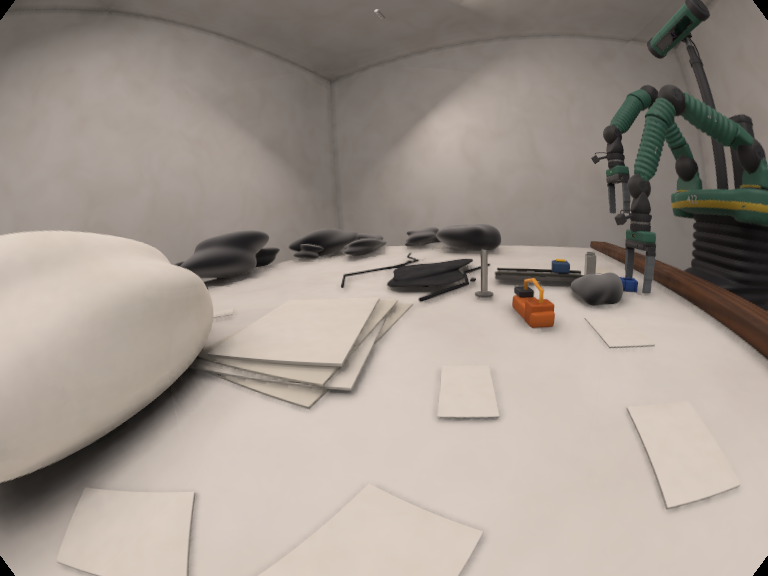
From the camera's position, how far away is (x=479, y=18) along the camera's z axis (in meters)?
1.728

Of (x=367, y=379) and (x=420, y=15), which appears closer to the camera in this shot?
(x=367, y=379)

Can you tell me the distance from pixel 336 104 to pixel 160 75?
230.7 centimetres

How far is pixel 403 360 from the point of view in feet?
1.207

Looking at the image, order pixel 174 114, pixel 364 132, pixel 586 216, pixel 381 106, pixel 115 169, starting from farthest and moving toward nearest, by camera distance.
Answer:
pixel 364 132, pixel 381 106, pixel 586 216, pixel 174 114, pixel 115 169

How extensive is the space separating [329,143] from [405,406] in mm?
3634

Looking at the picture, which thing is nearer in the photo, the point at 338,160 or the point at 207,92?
the point at 207,92

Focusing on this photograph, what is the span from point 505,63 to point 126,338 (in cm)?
342.9

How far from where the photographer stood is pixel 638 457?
0.433 feet

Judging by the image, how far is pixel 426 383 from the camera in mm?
308

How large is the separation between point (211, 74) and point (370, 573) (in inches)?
118.23

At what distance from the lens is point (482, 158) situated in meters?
2.537

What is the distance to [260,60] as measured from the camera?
6.798ft

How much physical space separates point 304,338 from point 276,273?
918 millimetres

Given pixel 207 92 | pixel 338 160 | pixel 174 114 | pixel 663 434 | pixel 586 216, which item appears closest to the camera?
pixel 663 434

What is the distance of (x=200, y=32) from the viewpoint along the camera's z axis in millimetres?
1393

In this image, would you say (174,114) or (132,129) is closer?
(132,129)

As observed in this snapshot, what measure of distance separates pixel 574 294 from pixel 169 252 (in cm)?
236.2

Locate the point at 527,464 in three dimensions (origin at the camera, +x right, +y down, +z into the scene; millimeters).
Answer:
(111, 137, 169)

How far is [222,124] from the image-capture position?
191.2 centimetres

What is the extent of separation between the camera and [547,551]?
93 millimetres

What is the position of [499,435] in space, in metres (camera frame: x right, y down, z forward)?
(0.101, 0.129, 0.208)

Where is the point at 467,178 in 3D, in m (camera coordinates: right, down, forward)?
(0.859, -1.126, 2.666)
